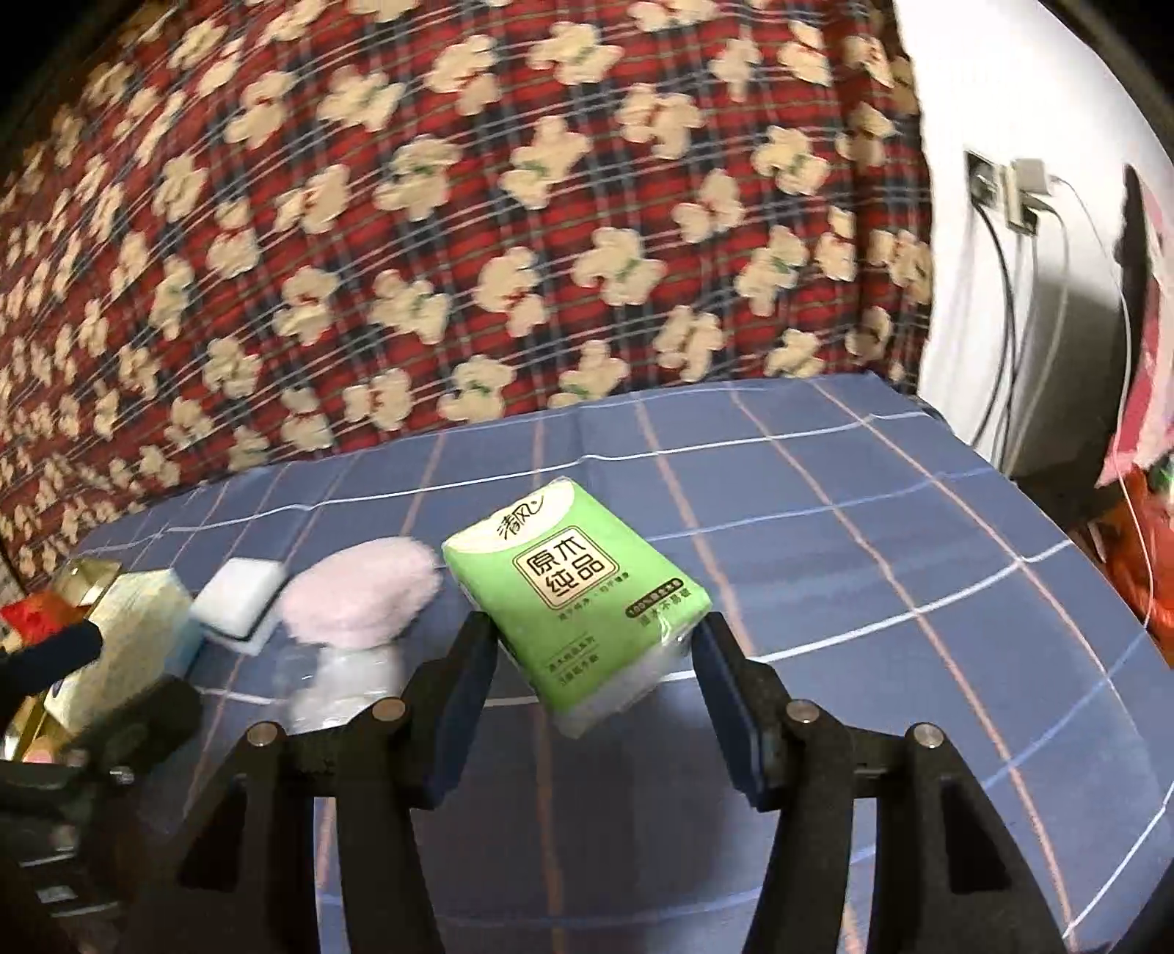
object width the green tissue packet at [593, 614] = 47 millimeters
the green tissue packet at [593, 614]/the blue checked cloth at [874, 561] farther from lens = the blue checked cloth
